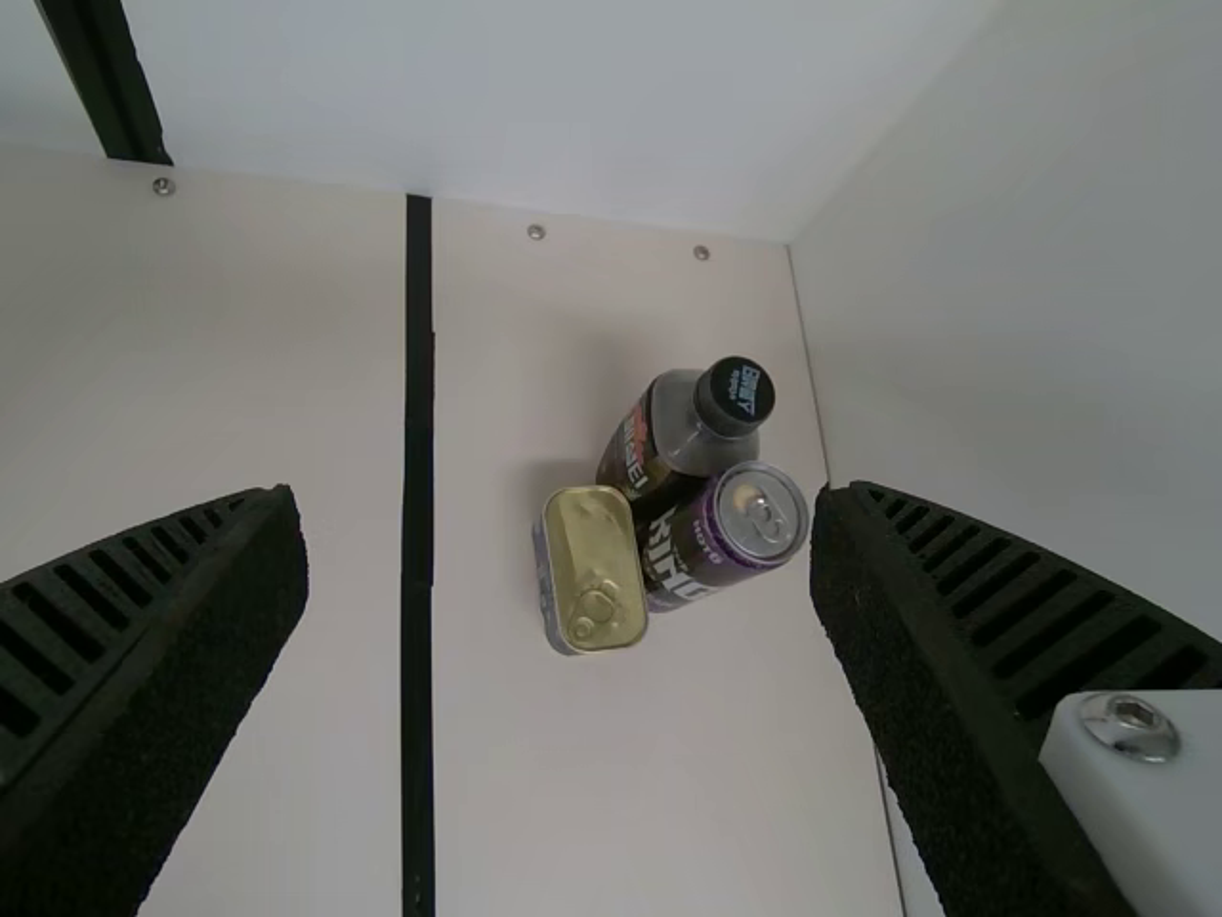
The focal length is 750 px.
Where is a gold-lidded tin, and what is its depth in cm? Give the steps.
Pixel: (592, 587)
Opposite edges: (580, 488), (598, 650)
Apparent span = √((598 - 580)² + (650 - 488)²) = 163 px
Physical span ≈ 9.7 cm
Depth = focal length × physical span / apparent span = 750 × 9.7 / 163 = 44.6 cm
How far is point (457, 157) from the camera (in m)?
0.525
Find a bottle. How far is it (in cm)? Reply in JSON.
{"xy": [694, 421], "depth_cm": 40.3}
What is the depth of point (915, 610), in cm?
8.2
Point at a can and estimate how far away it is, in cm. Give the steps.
Pixel: (745, 524)
Opposite edges: (701, 492), (738, 582)
Apparent span = √((738 - 701)² + (582 - 492)²) = 97 px
Physical span ≈ 5.1 cm
Depth = focal length × physical span / apparent span = 750 × 5.1 / 97 = 39.4 cm
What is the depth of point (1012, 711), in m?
0.068
